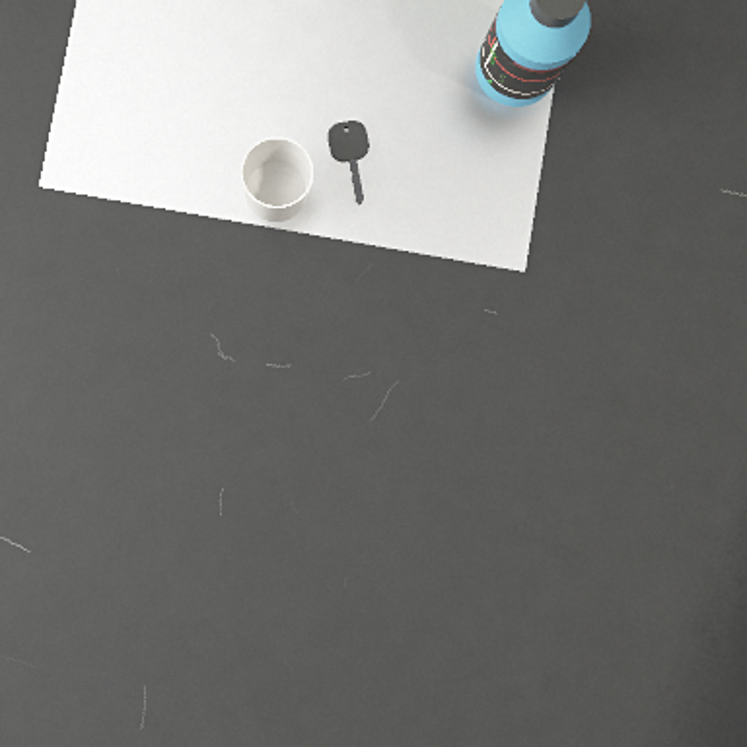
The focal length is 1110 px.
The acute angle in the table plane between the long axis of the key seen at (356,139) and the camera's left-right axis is 80°.
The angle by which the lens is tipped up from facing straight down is 8°.
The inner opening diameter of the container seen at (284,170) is 44 millimetres.
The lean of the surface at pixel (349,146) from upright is 90°.
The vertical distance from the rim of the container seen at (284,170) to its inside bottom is 44 millimetres.
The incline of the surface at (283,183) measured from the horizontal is 0°.
